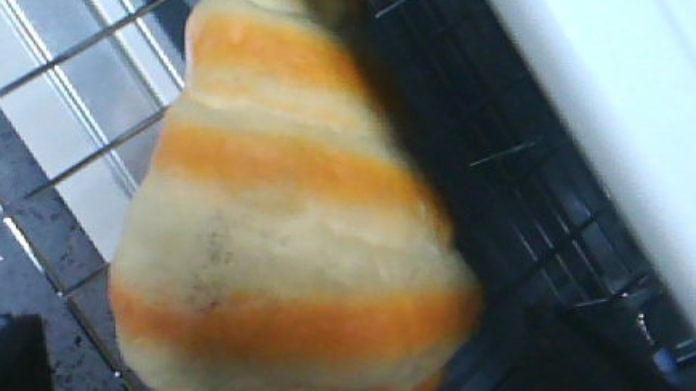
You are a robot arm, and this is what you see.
The gap from the gripper tips to the bread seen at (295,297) is around 2.9 centimetres.
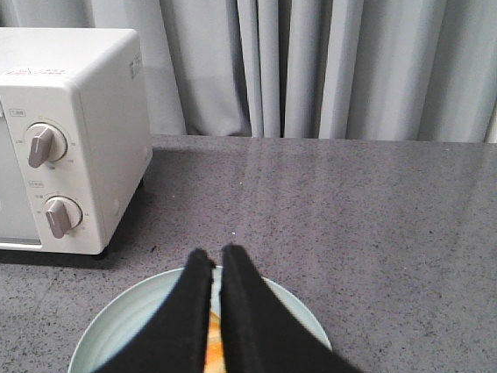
The gap from the gripper tips to the plate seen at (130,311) is around 29.6 centimetres.
